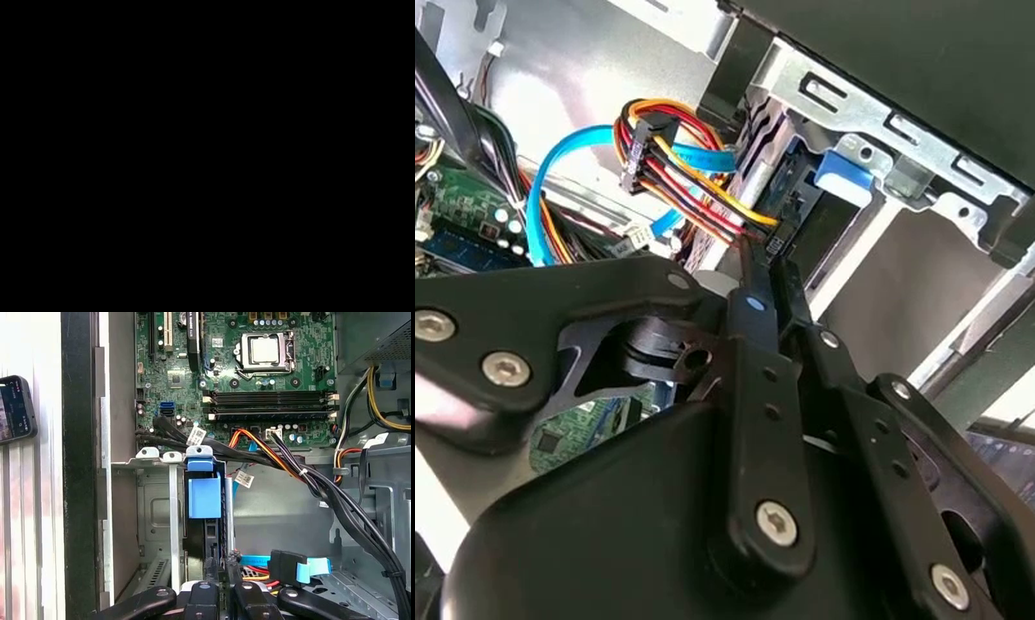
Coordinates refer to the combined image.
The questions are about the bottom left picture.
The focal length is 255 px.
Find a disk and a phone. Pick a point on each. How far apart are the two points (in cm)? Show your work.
Disk: at (205, 498), depth ≈ 16.6 cm
Phone: at (14, 409), depth ≈ 30.9 cm
Difference in the image plane ≈ 25.3 cm
Depth difference = 30.9 - 16.6 = 14.3 cm
Straight-line distance = √(difference in the image plane² + depth difference²) = √(25.3² + 14.3²) = 29.1 cm
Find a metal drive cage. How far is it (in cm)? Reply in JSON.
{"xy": [151, 503], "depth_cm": 31.9}
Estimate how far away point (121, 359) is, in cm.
25.2
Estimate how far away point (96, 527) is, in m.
0.151
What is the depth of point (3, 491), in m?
0.321
